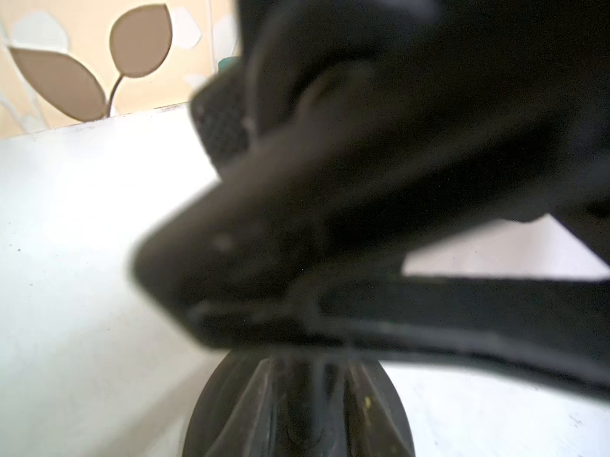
Of the point at (119, 230) and the point at (84, 400), the one nearer the lens is the point at (84, 400).
Seen from the camera, of the point at (437, 416) and the point at (227, 51) the further one is the point at (227, 51).
A string stretched from the point at (91, 301) to the point at (117, 302) would measure 17 millimetres.
